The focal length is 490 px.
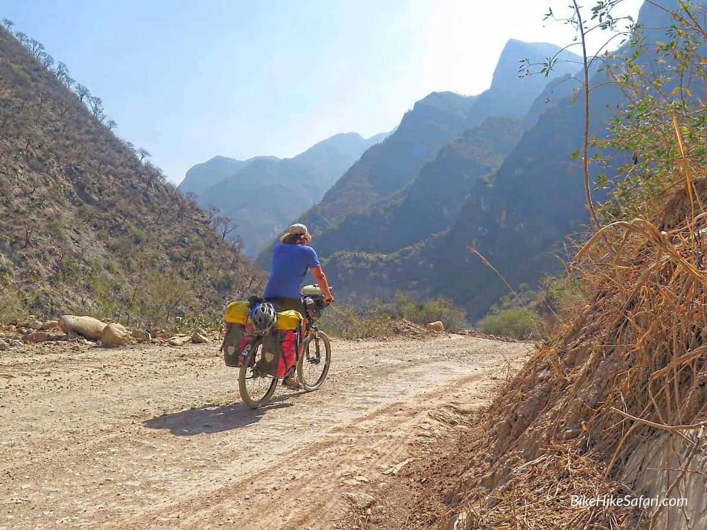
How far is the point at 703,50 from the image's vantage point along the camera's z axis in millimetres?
5328

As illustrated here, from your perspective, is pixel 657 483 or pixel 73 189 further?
pixel 73 189

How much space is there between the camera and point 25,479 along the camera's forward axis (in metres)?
3.01

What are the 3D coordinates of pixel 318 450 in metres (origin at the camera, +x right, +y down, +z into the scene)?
(-0.26, 1.39, 3.70)

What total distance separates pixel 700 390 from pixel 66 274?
25.5 meters

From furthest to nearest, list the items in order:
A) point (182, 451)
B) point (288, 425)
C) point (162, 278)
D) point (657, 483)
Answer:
point (162, 278), point (288, 425), point (182, 451), point (657, 483)

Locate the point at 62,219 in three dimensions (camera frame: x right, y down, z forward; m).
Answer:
(-15.92, -2.50, 26.94)

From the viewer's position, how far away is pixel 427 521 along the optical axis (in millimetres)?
2596

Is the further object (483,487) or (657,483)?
(483,487)

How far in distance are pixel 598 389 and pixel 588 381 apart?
13 cm

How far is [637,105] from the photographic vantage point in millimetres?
3994

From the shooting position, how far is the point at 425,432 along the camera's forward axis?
4.14 metres

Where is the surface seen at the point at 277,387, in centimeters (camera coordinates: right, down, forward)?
(-90, 147, 587)

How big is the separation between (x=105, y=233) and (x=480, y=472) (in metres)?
31.3

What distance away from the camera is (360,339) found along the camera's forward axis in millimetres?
12148

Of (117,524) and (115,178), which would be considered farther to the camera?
(115,178)

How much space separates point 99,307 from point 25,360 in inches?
377

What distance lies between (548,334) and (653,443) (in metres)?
2.06

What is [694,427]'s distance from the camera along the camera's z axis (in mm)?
1504

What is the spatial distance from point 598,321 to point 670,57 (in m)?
3.18

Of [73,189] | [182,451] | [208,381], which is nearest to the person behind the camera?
[182,451]

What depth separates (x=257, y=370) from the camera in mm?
4875

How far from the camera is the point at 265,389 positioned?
5.34m
